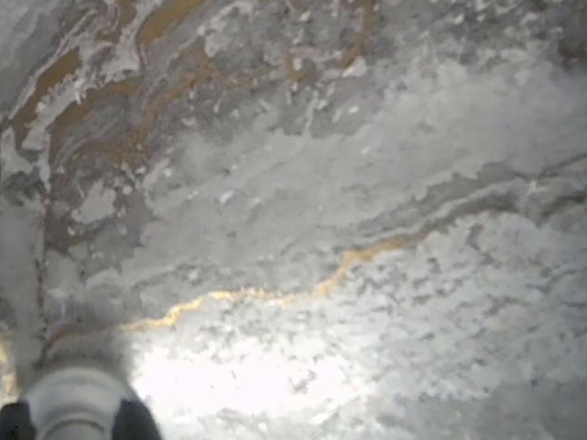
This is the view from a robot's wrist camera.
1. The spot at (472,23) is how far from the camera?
approx. 12.5 cm
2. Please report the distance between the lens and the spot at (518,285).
approx. 14.5 cm
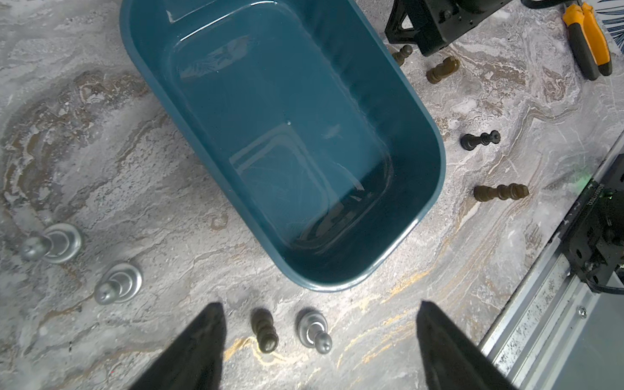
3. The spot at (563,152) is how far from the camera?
approx. 35.7 cm
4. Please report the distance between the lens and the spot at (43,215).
approx. 20.8 cm
